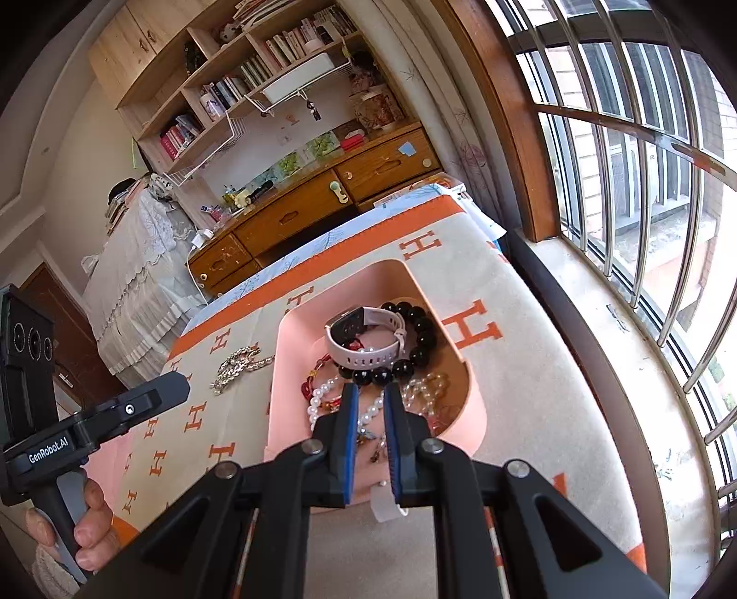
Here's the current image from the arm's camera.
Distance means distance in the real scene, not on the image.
distance from pixel (x=482, y=423) to pixel (x=313, y=259) is roughly 0.381 m
Of pixel (x=242, y=137) and pixel (x=410, y=481), the camera is closer to pixel (x=410, y=481).
Straight-line distance, pixel (x=365, y=164) to pixel (x=186, y=458): 0.942 m.
In the depth comparison of pixel (x=172, y=215) and pixel (x=482, y=423), the closer one is pixel (x=482, y=423).
Of pixel (x=313, y=259) and pixel (x=186, y=458), the more remote from the camera is pixel (x=313, y=259).
